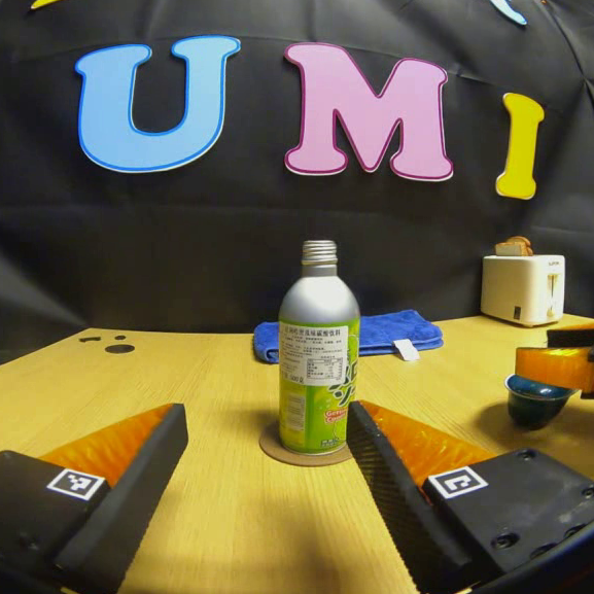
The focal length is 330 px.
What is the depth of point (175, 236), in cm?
55.3
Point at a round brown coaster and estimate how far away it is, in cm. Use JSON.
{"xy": [269, 439], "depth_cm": 25.7}
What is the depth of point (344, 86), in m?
0.524
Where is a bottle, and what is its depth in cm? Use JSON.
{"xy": [319, 308], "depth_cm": 22.8}
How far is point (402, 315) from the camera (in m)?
0.593
